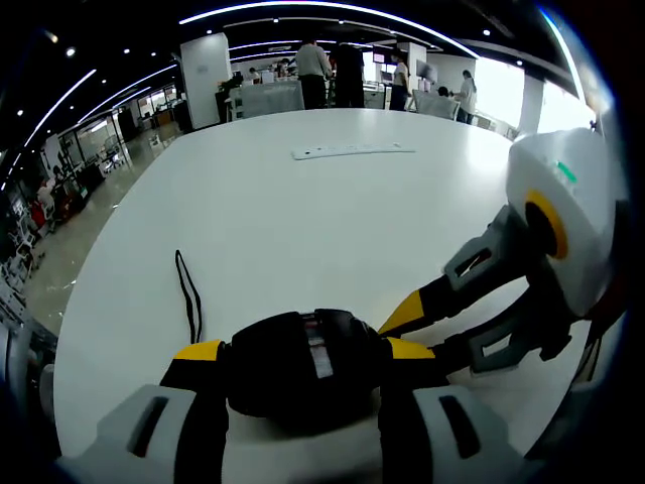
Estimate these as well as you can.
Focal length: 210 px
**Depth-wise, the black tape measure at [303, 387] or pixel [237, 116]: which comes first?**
The black tape measure at [303, 387]

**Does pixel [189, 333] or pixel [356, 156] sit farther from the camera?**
Pixel [356, 156]

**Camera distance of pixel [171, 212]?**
29.5 cm

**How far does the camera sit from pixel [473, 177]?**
36.8 cm

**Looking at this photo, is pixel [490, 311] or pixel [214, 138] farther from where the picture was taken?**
Pixel [214, 138]

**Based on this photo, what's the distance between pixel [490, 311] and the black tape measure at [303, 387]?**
20.8 cm

